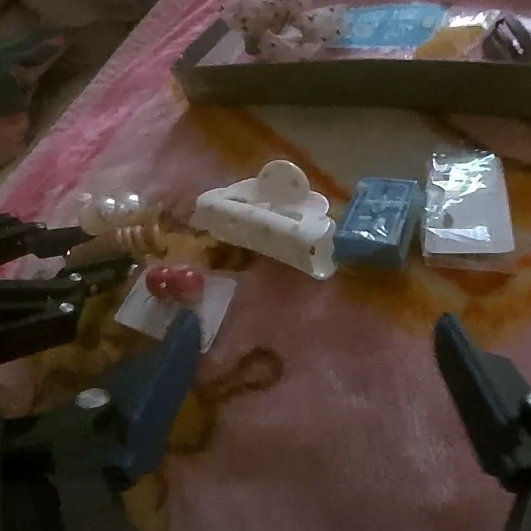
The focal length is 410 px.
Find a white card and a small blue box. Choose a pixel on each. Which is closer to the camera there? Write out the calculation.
White card: at (144, 312), depth ~ 19.1 cm
Small blue box: at (378, 224), depth ~ 16.7 cm
Depths: 16.7 < 19.1
Closer to the camera: small blue box
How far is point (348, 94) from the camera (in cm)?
26.0
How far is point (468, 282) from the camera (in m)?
0.16
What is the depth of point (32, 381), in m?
0.21
